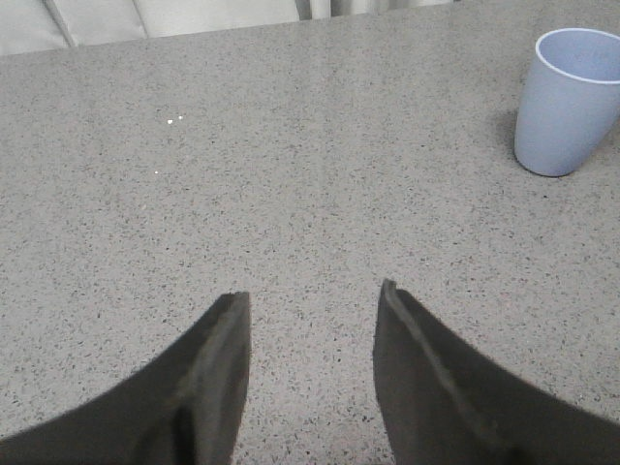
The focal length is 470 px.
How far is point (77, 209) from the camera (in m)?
0.417
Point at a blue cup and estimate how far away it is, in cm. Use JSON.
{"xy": [569, 108], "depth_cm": 36.0}
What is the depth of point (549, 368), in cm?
30.8
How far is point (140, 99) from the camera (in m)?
0.524
